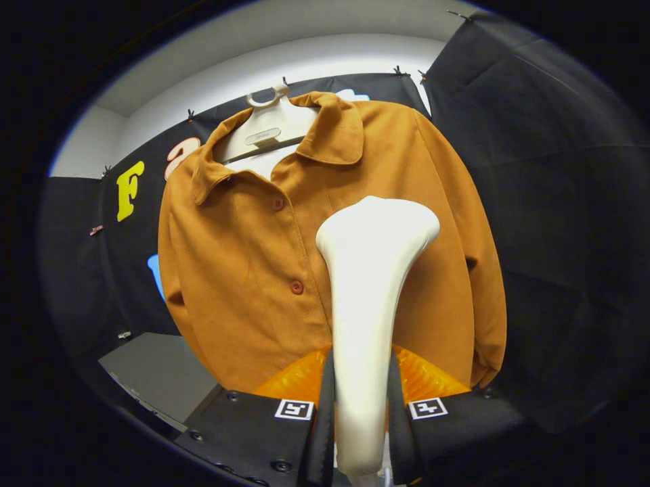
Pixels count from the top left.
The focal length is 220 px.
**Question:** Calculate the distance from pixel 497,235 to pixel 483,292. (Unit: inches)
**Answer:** roughly 19.9 inches

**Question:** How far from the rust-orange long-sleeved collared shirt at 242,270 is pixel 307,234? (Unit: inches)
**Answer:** roughly 3.7 inches

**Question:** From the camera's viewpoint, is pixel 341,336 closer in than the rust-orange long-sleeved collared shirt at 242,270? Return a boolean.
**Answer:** true

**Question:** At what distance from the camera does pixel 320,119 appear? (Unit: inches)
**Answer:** roughly 8.7 inches

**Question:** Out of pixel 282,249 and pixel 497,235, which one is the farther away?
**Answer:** pixel 497,235

